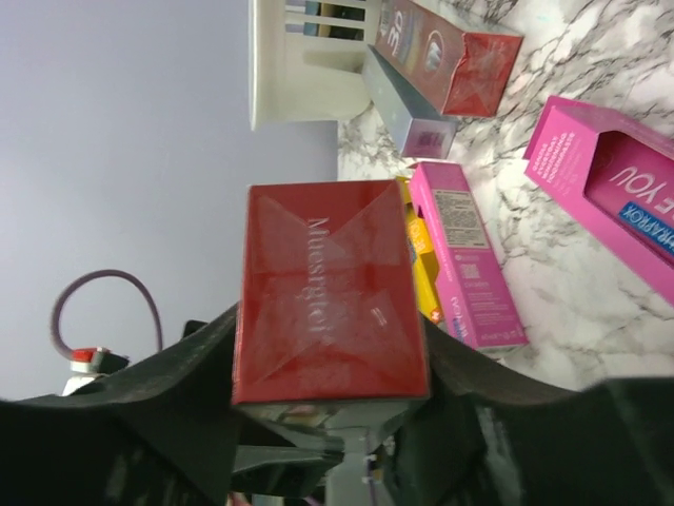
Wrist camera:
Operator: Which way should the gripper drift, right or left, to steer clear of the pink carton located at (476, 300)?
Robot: left
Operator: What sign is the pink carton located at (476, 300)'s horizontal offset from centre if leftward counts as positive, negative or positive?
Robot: negative
